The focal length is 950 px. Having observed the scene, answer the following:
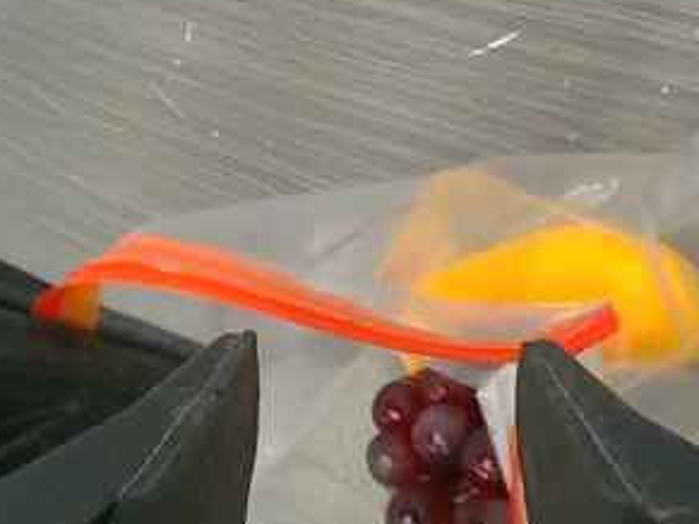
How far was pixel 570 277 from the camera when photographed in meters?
0.326

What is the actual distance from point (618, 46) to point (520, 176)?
6.9 centimetres

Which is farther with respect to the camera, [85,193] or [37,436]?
[85,193]

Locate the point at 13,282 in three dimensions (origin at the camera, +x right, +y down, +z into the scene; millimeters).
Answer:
(-65, 4, 186)

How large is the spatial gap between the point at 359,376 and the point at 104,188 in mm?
202

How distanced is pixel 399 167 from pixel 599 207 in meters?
0.101

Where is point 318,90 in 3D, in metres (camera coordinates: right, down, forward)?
(-0.015, -0.086, 0.475)

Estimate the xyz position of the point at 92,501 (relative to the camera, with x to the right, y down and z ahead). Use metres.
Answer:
(-0.023, 0.021, 0.085)

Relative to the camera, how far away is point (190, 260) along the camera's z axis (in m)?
0.175

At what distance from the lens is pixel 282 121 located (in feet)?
1.582

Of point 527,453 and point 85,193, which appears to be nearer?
point 527,453

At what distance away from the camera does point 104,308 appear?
0.198m

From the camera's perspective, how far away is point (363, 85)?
46.2cm

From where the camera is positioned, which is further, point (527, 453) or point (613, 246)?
point (613, 246)

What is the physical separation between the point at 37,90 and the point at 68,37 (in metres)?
0.038

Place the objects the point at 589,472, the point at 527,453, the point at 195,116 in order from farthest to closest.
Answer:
the point at 195,116 → the point at 527,453 → the point at 589,472

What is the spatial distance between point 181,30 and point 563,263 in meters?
0.294

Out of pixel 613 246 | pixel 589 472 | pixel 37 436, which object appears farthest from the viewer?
pixel 613 246

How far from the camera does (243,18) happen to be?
0.510 m

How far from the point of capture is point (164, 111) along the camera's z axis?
0.525 m

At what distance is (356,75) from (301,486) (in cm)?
19.8

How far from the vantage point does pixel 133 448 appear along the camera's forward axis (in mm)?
99

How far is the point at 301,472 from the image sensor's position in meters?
0.437
